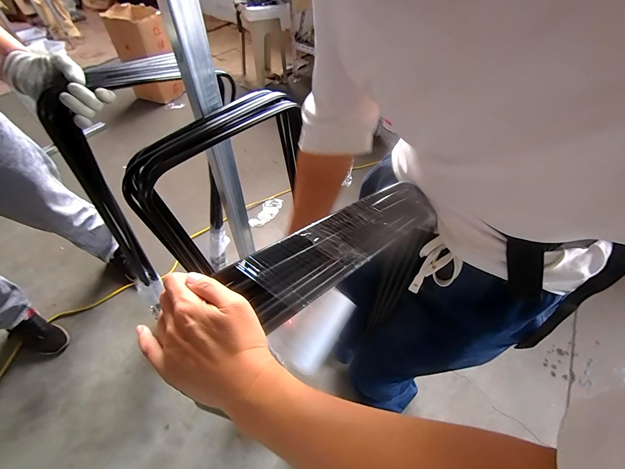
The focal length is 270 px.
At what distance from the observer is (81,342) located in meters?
1.003

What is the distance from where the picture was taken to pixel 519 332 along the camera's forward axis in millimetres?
361

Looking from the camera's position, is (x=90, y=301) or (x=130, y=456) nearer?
(x=130, y=456)

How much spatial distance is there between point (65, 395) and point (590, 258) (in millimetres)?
1363

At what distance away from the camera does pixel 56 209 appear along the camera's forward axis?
0.801 m

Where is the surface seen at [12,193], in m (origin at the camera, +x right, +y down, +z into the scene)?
(-0.758, -0.105, 0.689)

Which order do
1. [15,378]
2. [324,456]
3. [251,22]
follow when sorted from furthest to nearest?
[251,22] → [15,378] → [324,456]

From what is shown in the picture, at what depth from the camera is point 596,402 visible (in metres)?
0.134

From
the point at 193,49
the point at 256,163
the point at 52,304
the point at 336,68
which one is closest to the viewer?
the point at 336,68

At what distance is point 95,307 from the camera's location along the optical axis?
1.082 metres

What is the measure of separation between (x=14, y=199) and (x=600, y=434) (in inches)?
42.52

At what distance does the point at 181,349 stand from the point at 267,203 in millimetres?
1325

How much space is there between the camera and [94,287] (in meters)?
1.159

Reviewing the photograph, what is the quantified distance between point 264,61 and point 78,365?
237.6 centimetres

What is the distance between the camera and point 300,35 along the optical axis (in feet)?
7.434

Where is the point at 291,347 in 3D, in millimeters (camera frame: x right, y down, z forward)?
(-27, 144, 347)

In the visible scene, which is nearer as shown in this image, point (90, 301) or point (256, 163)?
point (90, 301)

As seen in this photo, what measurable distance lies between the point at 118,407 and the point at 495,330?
111.7cm

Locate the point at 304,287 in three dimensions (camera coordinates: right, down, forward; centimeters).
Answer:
(-0.8, 5.1, 26.2)

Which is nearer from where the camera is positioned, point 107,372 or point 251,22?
point 107,372

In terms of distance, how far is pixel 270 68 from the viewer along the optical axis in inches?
93.07

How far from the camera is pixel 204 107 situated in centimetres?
47.9

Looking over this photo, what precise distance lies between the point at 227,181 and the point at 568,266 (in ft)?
2.034
